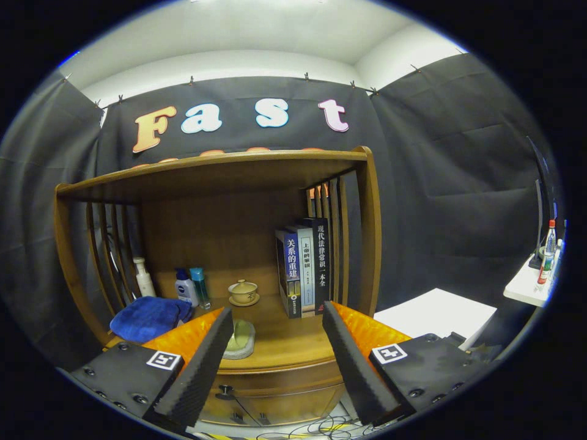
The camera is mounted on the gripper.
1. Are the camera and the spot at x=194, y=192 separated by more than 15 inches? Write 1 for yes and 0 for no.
1
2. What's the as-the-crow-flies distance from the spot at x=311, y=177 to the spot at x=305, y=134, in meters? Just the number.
0.786
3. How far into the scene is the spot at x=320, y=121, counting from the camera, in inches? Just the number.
43.6
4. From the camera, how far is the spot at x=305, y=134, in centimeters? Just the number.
107.8
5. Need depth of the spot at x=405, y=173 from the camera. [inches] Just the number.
44.2
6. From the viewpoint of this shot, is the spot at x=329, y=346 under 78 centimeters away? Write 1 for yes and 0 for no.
1
